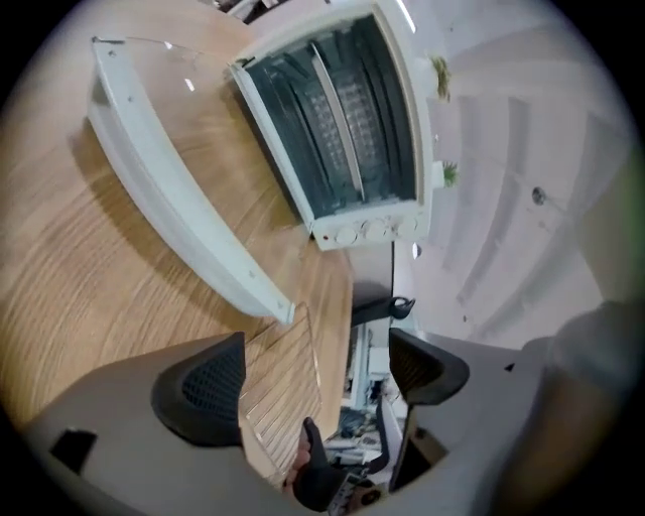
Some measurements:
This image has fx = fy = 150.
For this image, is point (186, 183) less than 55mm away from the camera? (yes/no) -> No
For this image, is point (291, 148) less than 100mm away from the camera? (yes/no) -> No
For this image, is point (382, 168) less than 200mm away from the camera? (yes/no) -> No
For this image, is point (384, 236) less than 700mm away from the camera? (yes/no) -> Yes
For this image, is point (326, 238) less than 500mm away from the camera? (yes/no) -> Yes
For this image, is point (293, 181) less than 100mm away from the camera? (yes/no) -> No
